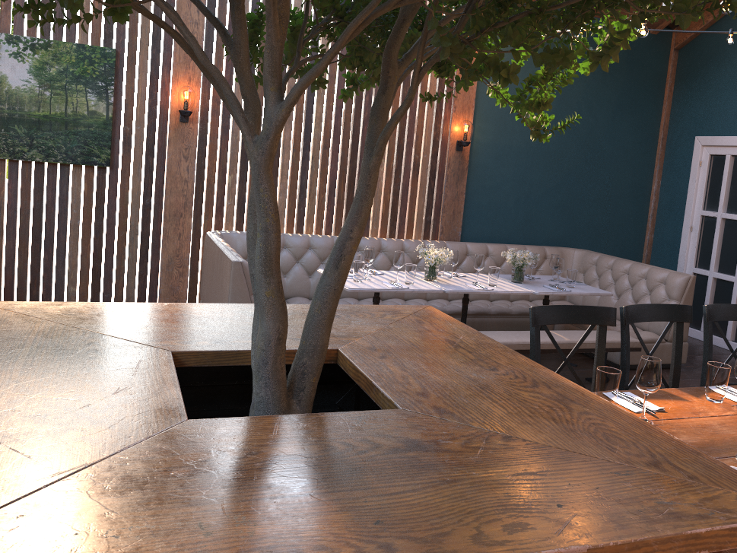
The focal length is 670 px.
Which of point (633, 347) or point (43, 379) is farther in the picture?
point (633, 347)

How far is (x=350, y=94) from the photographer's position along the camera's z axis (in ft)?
9.31

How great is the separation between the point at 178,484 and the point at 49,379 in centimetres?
64

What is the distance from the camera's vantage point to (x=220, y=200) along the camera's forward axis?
20.2 feet

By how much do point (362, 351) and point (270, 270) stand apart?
59cm

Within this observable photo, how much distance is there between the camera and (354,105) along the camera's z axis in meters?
6.41

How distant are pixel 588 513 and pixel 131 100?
5433 millimetres

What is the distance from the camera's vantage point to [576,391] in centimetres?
197

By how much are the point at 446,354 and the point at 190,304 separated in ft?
3.33

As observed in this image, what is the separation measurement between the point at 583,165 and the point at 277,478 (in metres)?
6.91

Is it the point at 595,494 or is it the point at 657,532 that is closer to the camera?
the point at 657,532

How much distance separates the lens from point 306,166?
636 cm

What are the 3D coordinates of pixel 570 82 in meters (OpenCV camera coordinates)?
(0.74, -0.71, 2.41)

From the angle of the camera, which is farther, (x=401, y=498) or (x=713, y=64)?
(x=713, y=64)

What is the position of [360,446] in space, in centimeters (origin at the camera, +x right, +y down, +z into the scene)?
(-2, 36, 146)

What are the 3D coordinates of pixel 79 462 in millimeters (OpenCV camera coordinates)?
(-538, 346, 1285)

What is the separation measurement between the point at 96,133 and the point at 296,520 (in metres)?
5.21

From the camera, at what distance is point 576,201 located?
754 cm

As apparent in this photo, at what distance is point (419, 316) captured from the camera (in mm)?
2754

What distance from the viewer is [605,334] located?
322 centimetres

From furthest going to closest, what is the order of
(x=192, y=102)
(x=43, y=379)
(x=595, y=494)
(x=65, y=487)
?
(x=192, y=102), (x=43, y=379), (x=595, y=494), (x=65, y=487)

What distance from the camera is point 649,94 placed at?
762 cm

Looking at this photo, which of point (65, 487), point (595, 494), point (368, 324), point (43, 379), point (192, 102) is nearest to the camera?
point (65, 487)
